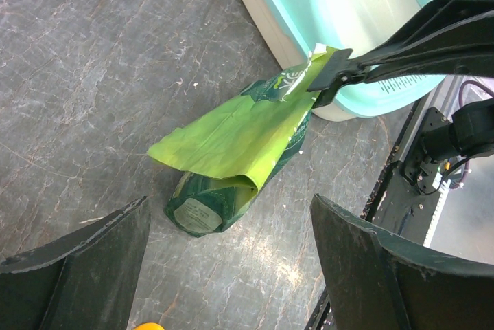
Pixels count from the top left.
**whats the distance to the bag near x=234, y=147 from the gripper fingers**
That's about 11.1 cm.

